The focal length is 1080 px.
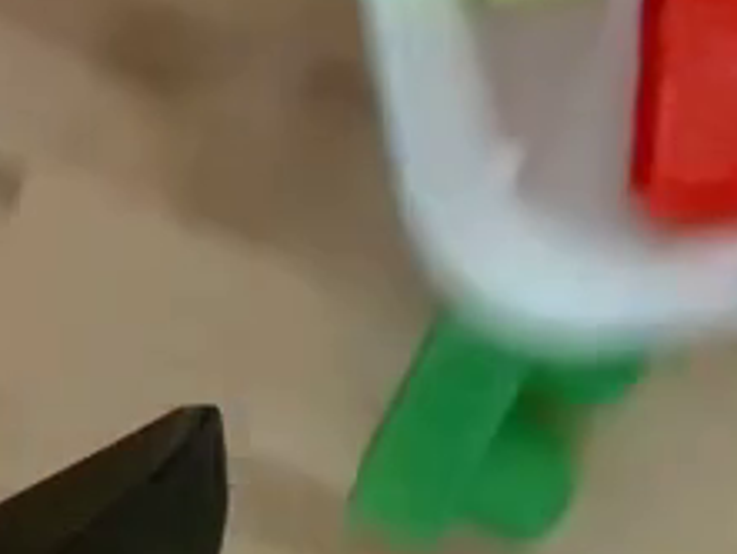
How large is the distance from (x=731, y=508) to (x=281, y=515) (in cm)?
9.9

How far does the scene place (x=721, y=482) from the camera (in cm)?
22.2

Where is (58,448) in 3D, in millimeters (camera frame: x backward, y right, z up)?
(-258, -69, -39)

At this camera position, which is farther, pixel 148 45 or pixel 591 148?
pixel 148 45

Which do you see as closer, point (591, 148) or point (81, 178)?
point (591, 148)

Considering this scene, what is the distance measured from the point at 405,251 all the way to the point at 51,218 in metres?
0.080

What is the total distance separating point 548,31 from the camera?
8.58 inches

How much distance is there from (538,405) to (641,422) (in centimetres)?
2.2

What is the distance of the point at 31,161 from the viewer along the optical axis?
0.251 meters

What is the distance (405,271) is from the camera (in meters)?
0.233

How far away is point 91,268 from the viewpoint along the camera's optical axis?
25.1cm

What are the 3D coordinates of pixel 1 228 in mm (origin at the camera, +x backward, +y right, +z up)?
(-255, -80, 11)

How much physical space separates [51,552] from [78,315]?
18.0 cm

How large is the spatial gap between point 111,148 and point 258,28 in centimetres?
4.2

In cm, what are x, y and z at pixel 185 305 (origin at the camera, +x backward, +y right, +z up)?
(-24.6, -3.9, -0.6)

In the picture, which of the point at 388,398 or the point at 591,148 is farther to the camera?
the point at 388,398

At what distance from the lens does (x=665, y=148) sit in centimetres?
18.0

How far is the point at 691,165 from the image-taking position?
180 mm

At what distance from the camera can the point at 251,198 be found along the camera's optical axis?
0.240 meters

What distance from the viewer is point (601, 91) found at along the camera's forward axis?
0.216 metres

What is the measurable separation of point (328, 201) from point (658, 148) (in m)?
0.079
